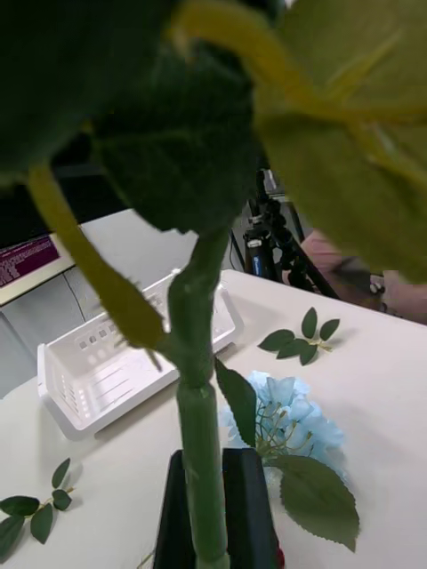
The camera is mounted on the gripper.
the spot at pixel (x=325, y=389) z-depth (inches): 19
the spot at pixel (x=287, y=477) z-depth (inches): 15
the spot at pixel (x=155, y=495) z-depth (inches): 17
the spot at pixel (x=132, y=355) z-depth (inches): 32
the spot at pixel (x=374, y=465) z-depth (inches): 15
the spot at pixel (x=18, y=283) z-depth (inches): 78
